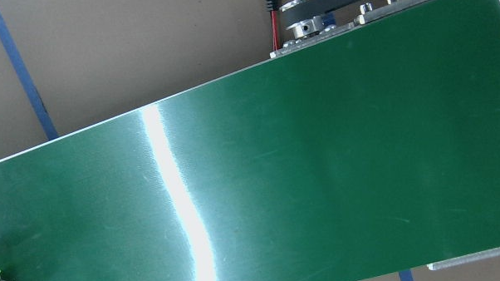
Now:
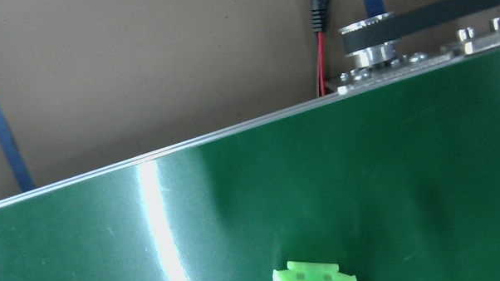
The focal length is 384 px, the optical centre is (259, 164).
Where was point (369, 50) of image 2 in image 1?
[302, 23]
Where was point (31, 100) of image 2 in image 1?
[55, 73]
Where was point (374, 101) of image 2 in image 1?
[294, 62]
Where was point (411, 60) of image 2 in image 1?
[325, 30]
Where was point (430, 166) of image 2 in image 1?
[340, 111]
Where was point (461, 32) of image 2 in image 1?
[362, 6]
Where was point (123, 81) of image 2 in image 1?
[123, 56]
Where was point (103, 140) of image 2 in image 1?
[110, 104]
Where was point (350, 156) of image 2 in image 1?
[280, 105]
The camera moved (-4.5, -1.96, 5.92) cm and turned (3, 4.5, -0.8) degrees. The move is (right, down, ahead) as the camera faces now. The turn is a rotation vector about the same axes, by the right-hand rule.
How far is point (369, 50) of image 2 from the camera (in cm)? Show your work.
Same point in image 1: (302, 23)
Lens distortion: small
Without the rotation = (302, 23) rotated by (-3, -4.5, 0.8) degrees = (273, 47)
Parallax in x = 273 − 369 = -96 px
Pixels from centre = 273 − 259 = 14 px
Depth = (focal length × move right − pixels from centre × move ahead) ÷ parallax = (384 × (-4.5) − 14 × 5.92) ÷ (-96) = (-1728 − 82.88) ÷ (-96) = -1810.88 ÷ (-96) = 18.9 cm
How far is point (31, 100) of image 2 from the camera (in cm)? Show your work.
Same point in image 1: (55, 73)
Lens distortion: small
Without the rotation = (55, 73) rotated by (-3, -4.5, 0.8) degrees = (18, 87)
Parallax in x = 18 − 31 = -13 px
Pixels from centre = 18 − 259 = -241 px
Depth = (focal length × move right − pixels from centre × move ahead) ÷ parallax = (384 × (-4.5) − (-241) × 5.92) ÷ (-13) = (-1728 − (-1426.72)) ÷ (-13) = -301.28 ÷ (-13) = 23.2 cm
